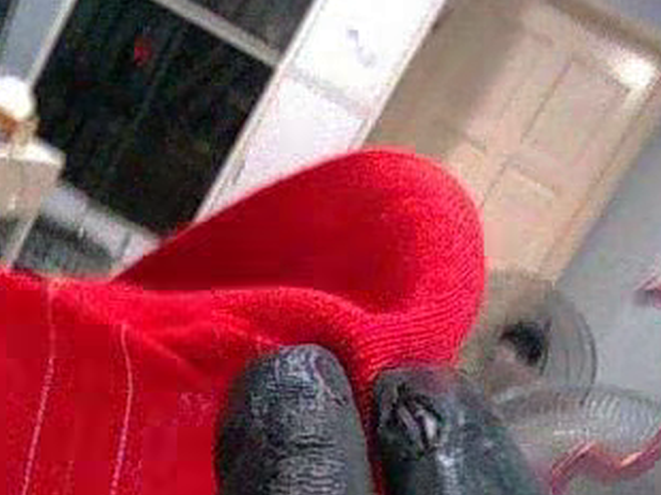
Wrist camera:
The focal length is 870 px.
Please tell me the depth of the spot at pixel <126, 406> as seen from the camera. The distance between the lens and the spot at pixel <126, 406> is 4.5 inches.
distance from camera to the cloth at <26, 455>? The range from the camera to the cloth at <26, 455> is 4.4 inches.
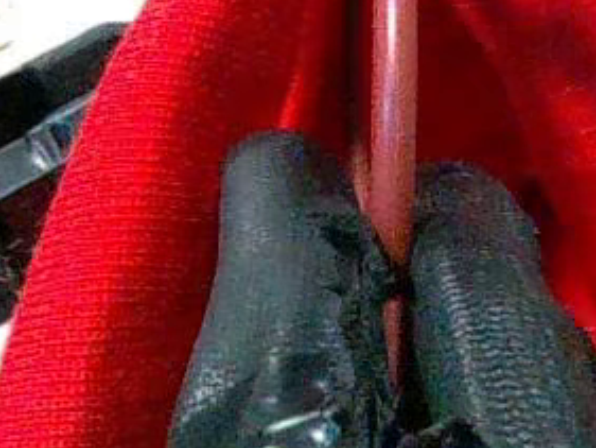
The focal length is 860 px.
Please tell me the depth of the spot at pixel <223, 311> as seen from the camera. The distance between the lens and the spot at pixel <223, 311> is 2.7 inches.
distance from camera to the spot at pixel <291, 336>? The range from the camera to the spot at pixel <291, 336> is 2.5 inches.
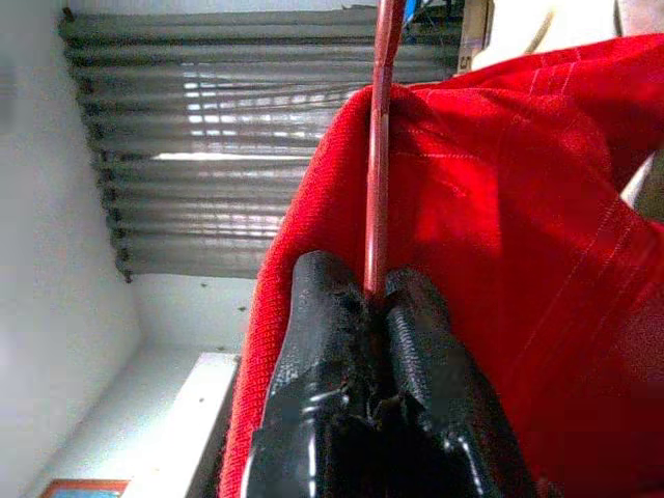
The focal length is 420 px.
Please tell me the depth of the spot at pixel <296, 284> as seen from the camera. The distance between the lens and the spot at pixel <296, 284> is 3.3 inches.
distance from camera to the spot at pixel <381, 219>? The range from the camera to the spot at pixel <381, 219> is 3.8 inches.
